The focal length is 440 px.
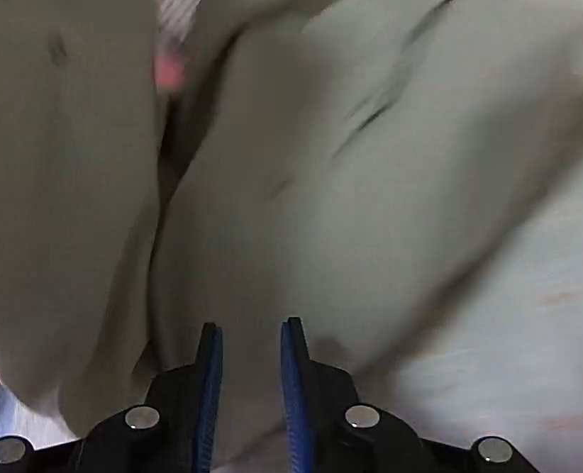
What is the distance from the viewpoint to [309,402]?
7.9cm

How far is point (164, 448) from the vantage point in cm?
6.9

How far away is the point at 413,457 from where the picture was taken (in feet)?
0.211

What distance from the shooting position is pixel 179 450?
68mm

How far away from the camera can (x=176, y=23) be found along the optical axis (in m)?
0.672

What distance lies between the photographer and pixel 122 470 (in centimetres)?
5.8

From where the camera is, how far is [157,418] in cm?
7.1

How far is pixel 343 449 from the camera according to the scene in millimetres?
71

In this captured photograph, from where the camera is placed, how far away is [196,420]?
0.075 m
